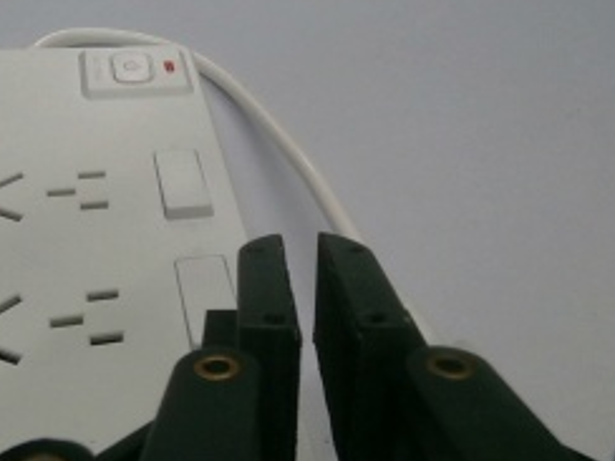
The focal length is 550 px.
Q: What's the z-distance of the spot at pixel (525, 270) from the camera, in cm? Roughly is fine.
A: That's 21 cm.
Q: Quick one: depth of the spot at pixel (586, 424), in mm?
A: Looks like 169 mm.
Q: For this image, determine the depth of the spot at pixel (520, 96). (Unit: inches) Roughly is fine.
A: Close to 11 in.
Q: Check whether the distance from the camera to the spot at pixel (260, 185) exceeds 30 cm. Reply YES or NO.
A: NO
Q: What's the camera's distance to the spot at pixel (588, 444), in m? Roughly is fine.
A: About 0.16 m from the camera.
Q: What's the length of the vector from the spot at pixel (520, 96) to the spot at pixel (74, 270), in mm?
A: I'd say 232 mm.
